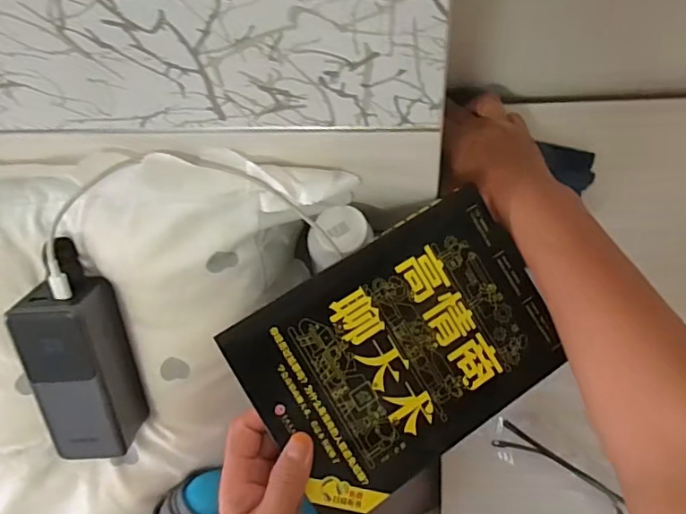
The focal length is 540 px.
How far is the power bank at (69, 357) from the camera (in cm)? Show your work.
Endpoints: (45, 282), (99, 459)
Real size: about 13.6 cm
Size in pixels = sqrt((99 - 45)^2 + (459 - 282)^2) = 185 px
Distance from the camera = focal length * real size / size in pixels = 540 * 13.6 / 185 = 39.7 cm
